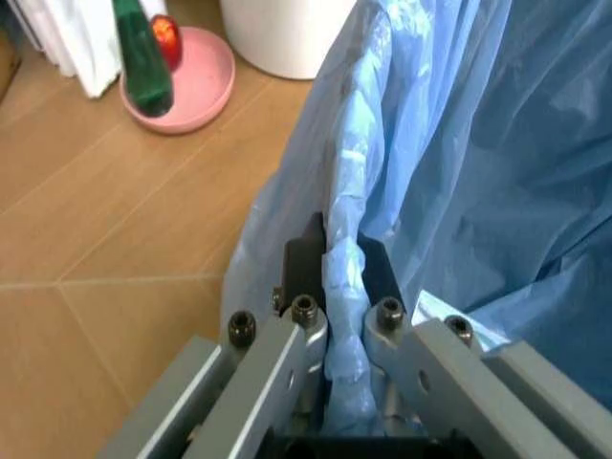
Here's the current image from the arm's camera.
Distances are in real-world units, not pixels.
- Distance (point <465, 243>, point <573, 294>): 70 millimetres
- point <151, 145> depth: 556 millimetres
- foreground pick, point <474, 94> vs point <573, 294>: point <474, 94>
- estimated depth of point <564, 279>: 210 millimetres
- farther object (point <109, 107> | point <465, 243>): point <109, 107>
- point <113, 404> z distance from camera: 397 millimetres
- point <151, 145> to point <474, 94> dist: 534 millimetres
